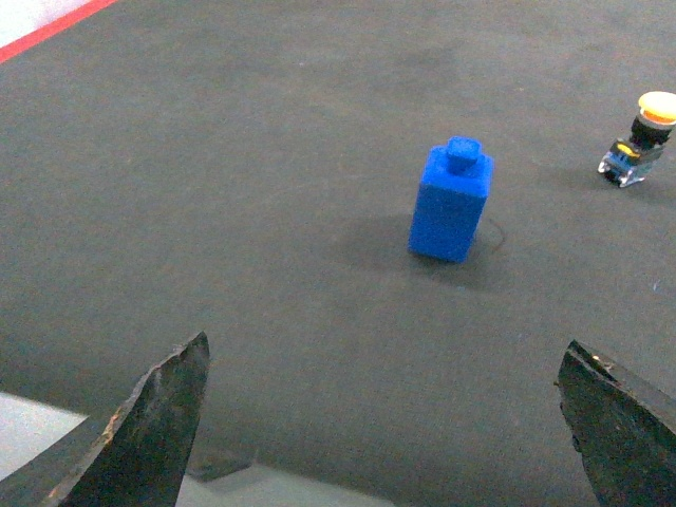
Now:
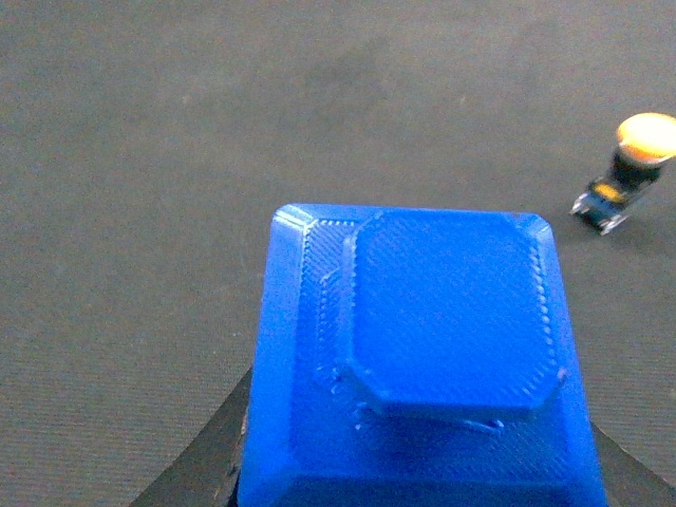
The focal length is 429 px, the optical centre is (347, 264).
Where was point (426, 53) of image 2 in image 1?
[496, 55]
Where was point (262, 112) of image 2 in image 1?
[360, 79]
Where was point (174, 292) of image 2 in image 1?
[291, 177]
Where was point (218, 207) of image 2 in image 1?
[323, 133]
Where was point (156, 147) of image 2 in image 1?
[279, 92]
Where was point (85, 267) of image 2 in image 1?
[228, 155]
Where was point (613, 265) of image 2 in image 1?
[623, 206]
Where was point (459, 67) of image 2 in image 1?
[523, 67]
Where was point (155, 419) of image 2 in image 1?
[276, 243]
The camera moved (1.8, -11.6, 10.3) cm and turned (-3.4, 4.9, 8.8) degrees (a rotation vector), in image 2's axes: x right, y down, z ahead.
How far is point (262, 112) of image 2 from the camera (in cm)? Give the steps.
In image 1: (360, 79)
Lens distortion: small
Corrected for the turn = (360, 79) rotated by (3.4, -4.9, -8.8) degrees = (292, 50)
Shift in y = 50 - 112 = -62 px
Pixels from centre = 50 - 264 = -214 px
Depth = (focal length × move down - pixels from centre × move ahead) / shift = (429 × (-11.6) - (-214) × 10.3) / (-62) = (-4976.4 - (-2204.2)) / (-62) = -2772.2 / (-62) = 44.7 cm
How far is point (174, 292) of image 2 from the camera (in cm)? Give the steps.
In image 1: (291, 177)
Lens distortion: small
Corrected for the turn = (291, 177) rotated by (3.4, -4.9, -8.8) degrees = (237, 161)
Shift in y = 161 - 292 = -131 px
Pixels from centre = 161 - 264 = -103 px
Depth = (focal length × move down - pixels from centre × move ahead) / shift = (429 × (-11.6) - (-103) × 10.3) / (-131) = (-4976.4 - (-1060.9)) / (-131) = -3915.5 / (-131) = 29.9 cm
